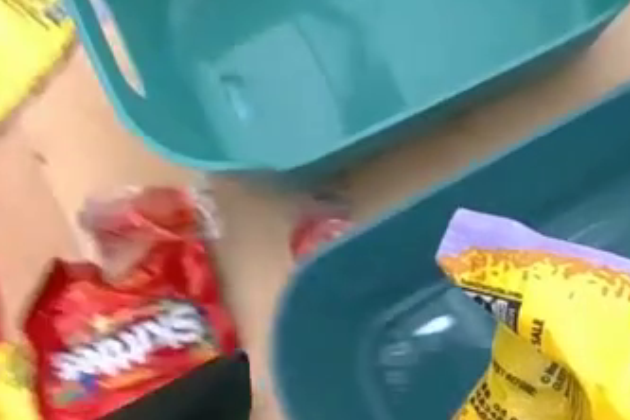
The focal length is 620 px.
Question: The yellow packet seen at (596,379) is on the left or the right of the end effector? Answer in a sentence.
Answer: From the hand's current position, the yellow packet seen at (596,379) is to the right.

Question: Camera distance of the yellow packet seen at (596,379) in centimeters? Answer in a sentence.
Answer: From the look of it, the yellow packet seen at (596,379) is 8.9 centimeters from the camera.

